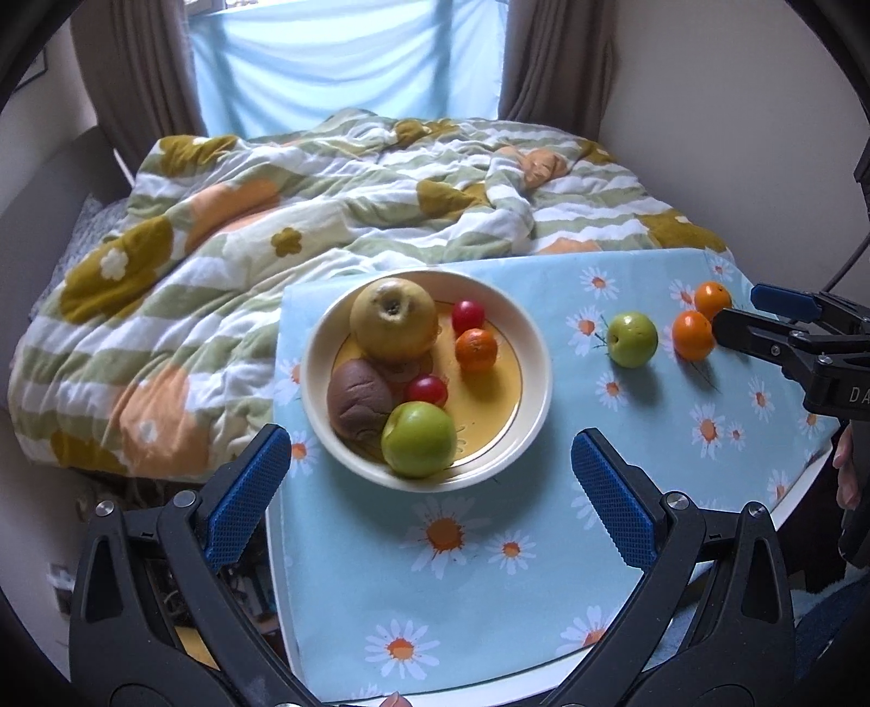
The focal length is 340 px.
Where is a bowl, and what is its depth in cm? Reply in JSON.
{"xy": [505, 406], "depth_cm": 26.6}
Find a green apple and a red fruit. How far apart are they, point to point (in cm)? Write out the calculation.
Green apple: at (418, 440), depth ≈ 20.2 cm
Red fruit: at (469, 315), depth ≈ 29.2 cm
Offset across the image ≈ 9.2 cm
Depth offset = 29.2 − 20.2 = 9.0 cm
Straight-line distance = √(offset across the image² + depth offset²) = √(9.2² + 9.0²) = 12.9 cm
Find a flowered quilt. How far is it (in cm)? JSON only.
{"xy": [237, 234], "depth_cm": 60.4}
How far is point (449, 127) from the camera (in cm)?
99.2
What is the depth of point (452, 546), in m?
0.208
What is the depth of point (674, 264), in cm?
40.0
